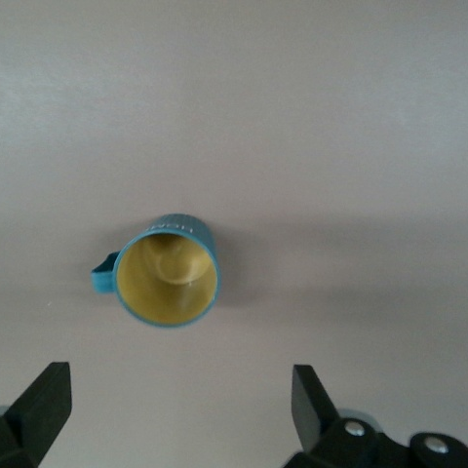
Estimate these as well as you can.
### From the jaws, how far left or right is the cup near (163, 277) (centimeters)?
left by 3.6 cm

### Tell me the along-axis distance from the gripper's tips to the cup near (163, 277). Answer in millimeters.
230 mm

